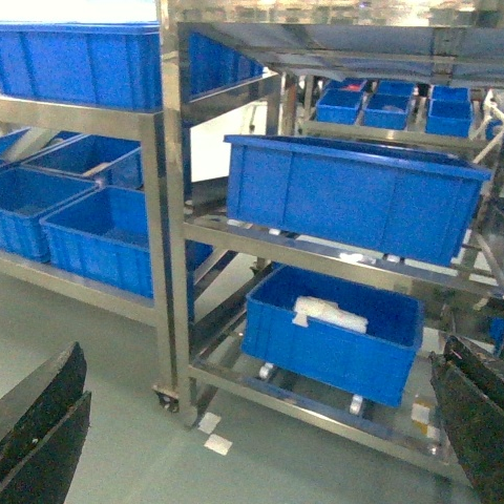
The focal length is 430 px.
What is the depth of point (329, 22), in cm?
60.9
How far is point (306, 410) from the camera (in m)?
0.992
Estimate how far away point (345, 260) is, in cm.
76.3
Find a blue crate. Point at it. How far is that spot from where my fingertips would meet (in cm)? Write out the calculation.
Where the fingertips would meet: at (263, 357), depth ≈ 10.0 cm
Blue crate: at (368, 364), depth ≈ 99.3 cm
Forward = object depth - fingertip depth = 99.3 - 10.0 = 89.3 cm
Right of the fingertips ≈ 32.2 cm
Down from the fingertips ≈ 21.9 cm
Straight-line distance = √(forward² + right² + down²) = √(89.3² + 32.2² + 21.9²) = 97.4 cm
